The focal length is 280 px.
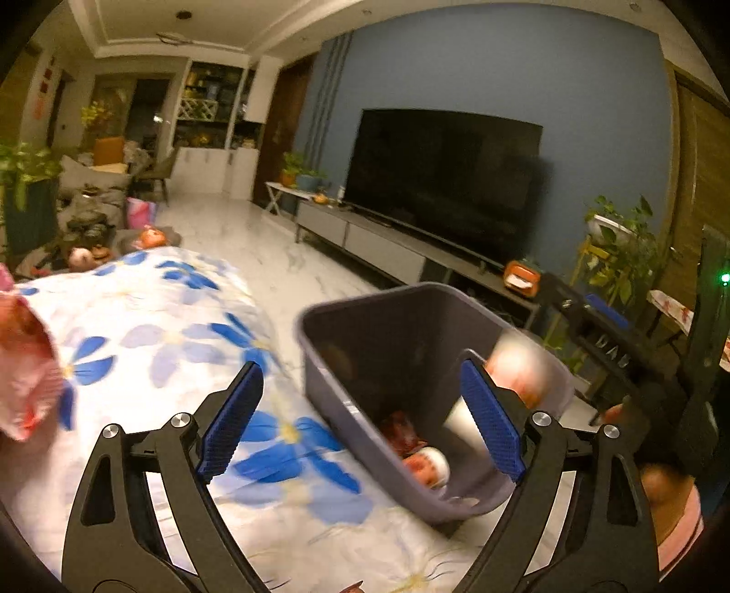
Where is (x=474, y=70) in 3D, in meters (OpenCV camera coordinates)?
(0.775, -1.528, 1.353)

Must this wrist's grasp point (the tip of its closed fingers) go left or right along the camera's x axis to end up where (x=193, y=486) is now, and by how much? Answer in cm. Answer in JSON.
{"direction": "left", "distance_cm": 4.0}

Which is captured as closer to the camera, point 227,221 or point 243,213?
point 227,221

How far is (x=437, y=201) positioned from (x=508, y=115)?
2.522 feet

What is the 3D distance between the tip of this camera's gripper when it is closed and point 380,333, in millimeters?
195

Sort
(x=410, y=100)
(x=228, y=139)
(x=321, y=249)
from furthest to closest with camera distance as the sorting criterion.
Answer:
(x=228, y=139) → (x=321, y=249) → (x=410, y=100)

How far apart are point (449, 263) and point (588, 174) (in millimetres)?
992

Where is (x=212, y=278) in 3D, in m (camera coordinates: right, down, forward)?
(-0.225, -0.019, 0.375)

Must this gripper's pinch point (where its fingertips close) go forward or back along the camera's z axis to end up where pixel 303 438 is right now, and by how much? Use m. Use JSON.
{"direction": "forward", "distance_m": 0.047}

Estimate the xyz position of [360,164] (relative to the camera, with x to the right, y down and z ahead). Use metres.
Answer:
(-0.016, -1.004, 2.054)

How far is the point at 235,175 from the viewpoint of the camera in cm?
376.1

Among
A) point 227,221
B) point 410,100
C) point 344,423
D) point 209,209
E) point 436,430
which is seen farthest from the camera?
point 209,209

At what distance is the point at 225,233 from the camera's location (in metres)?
2.279

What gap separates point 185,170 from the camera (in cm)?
360.4

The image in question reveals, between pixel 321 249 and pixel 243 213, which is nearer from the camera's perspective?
pixel 321 249

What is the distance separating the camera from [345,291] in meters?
1.747

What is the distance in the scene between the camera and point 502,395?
3.22 inches

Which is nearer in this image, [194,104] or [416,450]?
[416,450]

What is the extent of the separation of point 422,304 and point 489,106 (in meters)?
1.749

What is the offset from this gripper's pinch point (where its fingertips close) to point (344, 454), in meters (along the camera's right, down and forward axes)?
(-0.014, 0.088, 0.053)

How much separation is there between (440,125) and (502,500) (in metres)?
1.865

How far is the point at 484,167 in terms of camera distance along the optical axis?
1.353 m

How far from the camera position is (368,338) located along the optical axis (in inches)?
12.33

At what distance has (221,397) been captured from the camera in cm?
8.1

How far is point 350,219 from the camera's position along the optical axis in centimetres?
196.5

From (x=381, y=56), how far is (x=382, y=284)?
2118 mm

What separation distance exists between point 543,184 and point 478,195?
0.413m
